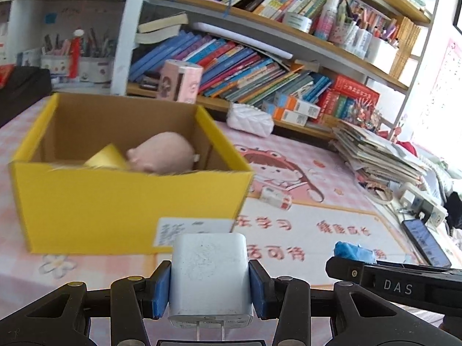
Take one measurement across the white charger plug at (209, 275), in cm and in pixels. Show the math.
Actual size ~ 4.7 cm
Edge pixels: (209, 232), (210, 327)
Size in the image = sqrt((210 - 209)**2 + (327 - 232)**2) = 95 px
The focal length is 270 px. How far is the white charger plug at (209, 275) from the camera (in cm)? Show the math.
Distance = focal length * actual size / size in the image = 270 * 4.7 / 95 = 13.4 cm
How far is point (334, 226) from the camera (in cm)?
47.3
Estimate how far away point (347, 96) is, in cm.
87.3
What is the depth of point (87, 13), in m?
0.749
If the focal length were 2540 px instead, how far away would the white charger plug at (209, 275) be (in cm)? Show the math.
Distance = focal length * actual size / size in the image = 2540 * 4.7 / 95 = 125.7 cm
